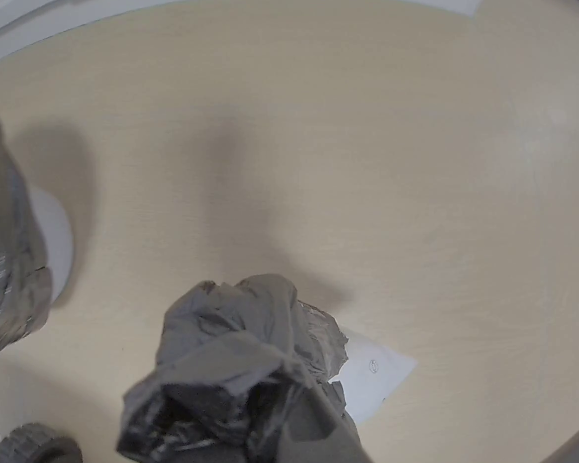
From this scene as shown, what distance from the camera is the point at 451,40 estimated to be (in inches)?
13.77

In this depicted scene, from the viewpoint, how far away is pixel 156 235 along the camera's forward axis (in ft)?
0.927

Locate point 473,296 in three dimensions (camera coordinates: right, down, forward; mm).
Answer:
(232, 84, 290)

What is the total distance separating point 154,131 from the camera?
0.300 meters

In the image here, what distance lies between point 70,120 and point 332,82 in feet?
1.358

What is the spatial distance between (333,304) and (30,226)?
0.324 m

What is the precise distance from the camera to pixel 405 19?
0.349 m

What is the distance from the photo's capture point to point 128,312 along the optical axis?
0.268m

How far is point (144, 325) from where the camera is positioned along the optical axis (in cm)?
26.7

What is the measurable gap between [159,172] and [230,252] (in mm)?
138

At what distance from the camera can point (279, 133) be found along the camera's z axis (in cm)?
30.7

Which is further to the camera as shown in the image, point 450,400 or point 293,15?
point 293,15

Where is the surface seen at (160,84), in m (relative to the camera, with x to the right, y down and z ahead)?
(-0.186, -0.216, 0.311)

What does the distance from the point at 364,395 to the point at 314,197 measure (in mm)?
235

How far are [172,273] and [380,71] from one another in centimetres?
39.5

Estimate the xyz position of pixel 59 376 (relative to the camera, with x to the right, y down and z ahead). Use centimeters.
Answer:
(-30.8, 21.4, 24.7)

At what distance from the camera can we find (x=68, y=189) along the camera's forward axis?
284 mm

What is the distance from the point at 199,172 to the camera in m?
0.295

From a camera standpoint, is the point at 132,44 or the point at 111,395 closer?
the point at 111,395

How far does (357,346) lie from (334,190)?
0.584ft

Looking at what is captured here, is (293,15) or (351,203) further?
(293,15)
